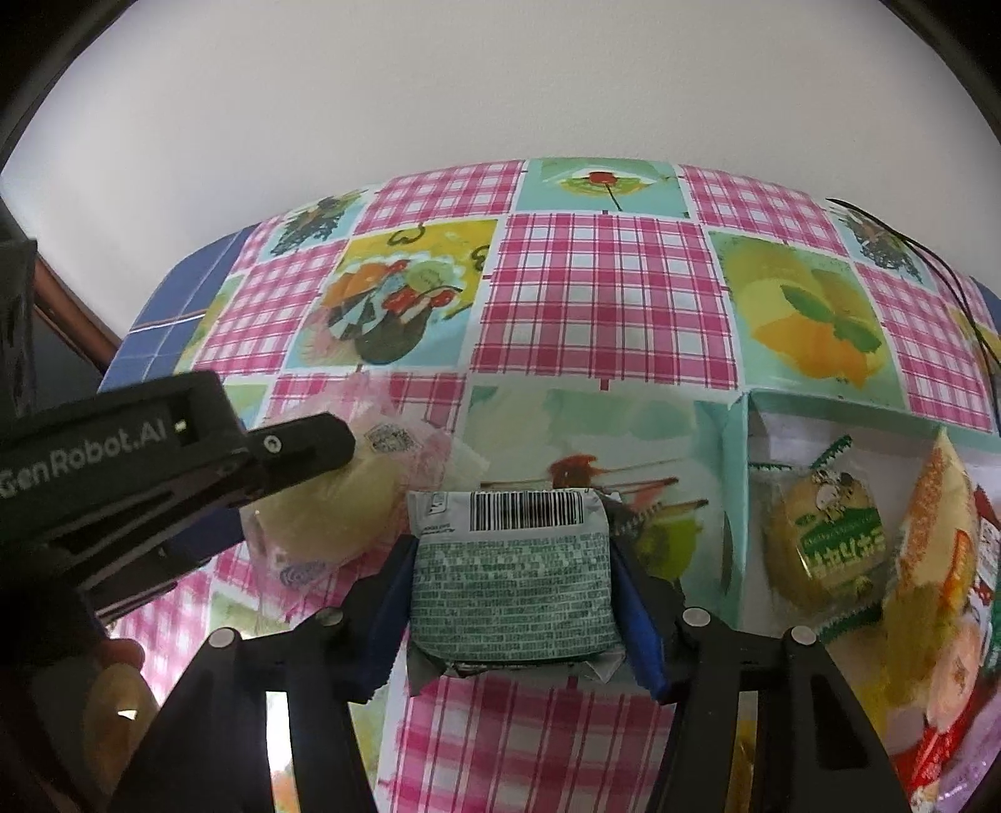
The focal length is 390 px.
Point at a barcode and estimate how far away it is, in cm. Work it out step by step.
Position in the image: (492, 509)
Opposite edges: (470, 511), (583, 509)
Span in the image = sqrt((583 - 470)^2 + (511 - 509)^2) = 113 px
Real span: about 3.1 cm
Distance = focal length * real span / span in the image = 390 * 3.1 / 113 = 10.7 cm
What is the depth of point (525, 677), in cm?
11.6
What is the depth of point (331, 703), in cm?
4.8
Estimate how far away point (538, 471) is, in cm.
14.8
